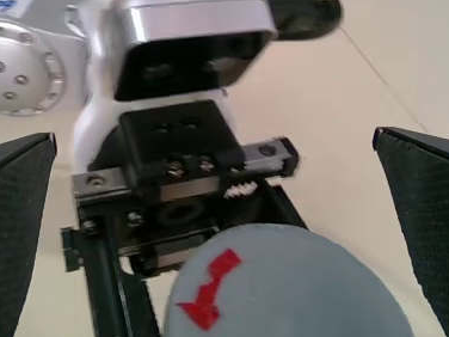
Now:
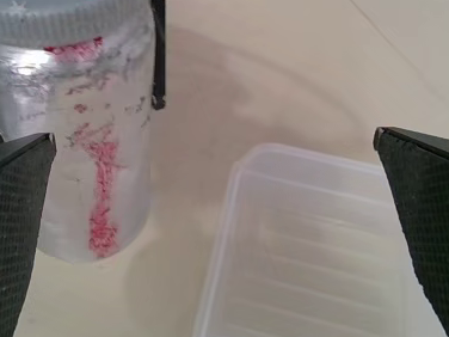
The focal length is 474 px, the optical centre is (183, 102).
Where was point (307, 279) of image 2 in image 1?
out of view
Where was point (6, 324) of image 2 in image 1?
on the gripper
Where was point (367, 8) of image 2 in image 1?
out of view
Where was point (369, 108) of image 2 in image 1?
out of view
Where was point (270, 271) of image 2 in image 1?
out of view
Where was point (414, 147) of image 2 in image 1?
on the gripper
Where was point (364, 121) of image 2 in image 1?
out of view
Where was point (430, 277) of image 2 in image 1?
on the gripper
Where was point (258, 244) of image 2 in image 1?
out of view
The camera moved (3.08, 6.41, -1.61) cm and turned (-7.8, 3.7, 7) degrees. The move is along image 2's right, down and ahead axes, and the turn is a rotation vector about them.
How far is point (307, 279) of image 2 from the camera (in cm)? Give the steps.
Same point in image 1: out of view, so can't triangulate
Depth by eye ≈ 22.7 cm
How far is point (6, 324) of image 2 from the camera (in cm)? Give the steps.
Same point in image 1: it moves with the camera, so can't triangulate
Depth by eye ≈ 7.3 cm
